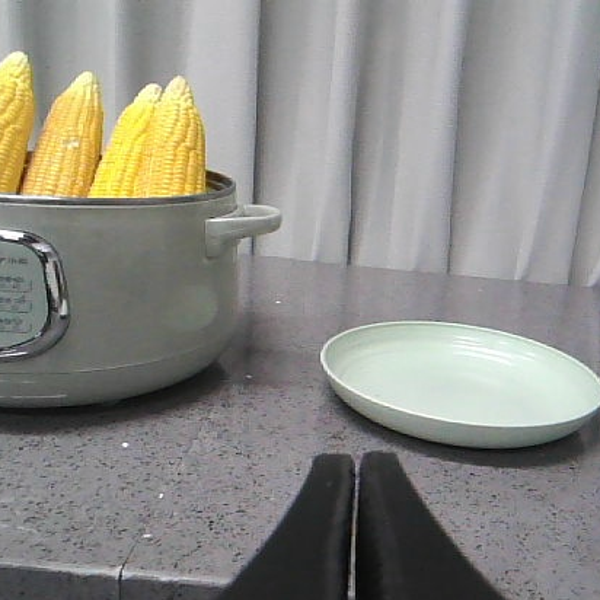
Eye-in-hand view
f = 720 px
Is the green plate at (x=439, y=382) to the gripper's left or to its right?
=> Right.
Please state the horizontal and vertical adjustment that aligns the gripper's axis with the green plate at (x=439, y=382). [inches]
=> 2.5 inches right, 6.4 inches down.
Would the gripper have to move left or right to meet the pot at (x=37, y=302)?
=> Left.
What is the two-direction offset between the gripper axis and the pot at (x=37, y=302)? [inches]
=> 6.8 inches left, 2.3 inches down.
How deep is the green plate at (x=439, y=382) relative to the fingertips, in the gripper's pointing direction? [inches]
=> 15.2 inches.
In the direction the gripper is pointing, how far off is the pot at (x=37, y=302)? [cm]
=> 27.2 centimetres.
